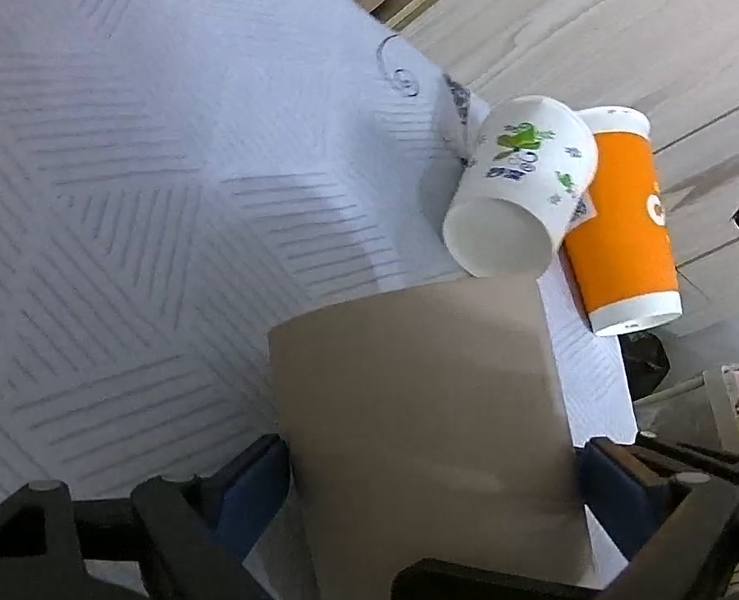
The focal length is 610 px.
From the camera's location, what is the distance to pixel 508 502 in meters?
0.121

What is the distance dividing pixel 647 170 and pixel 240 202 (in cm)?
26.5

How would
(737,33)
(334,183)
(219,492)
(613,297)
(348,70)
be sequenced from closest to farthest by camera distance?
(219,492) → (334,183) → (348,70) → (613,297) → (737,33)

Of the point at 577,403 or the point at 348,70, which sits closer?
the point at 348,70

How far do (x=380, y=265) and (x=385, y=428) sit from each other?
122mm

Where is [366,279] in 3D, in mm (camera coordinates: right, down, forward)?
(-1, -8, 232)

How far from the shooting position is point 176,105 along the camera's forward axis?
196 mm

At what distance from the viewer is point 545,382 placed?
0.426ft

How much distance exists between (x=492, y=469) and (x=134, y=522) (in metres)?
0.072

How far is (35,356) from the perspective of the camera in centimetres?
13.4

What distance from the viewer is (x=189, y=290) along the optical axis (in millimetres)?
175

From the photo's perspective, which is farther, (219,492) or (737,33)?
(737,33)

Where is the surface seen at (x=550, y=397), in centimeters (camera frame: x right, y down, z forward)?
(4.0, 2.2, 13.0)

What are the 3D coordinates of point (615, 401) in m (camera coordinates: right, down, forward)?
(0.151, 0.063, 0.352)

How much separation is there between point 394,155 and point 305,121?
5.2cm

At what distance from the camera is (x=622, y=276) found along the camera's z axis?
33.6 centimetres

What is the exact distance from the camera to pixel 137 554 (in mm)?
90

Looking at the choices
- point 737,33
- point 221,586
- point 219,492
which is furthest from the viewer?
point 737,33

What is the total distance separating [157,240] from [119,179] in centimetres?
2.2

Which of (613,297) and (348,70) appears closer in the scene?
(348,70)

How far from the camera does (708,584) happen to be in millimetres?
67

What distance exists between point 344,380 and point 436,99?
0.241m

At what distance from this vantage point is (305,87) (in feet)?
0.823
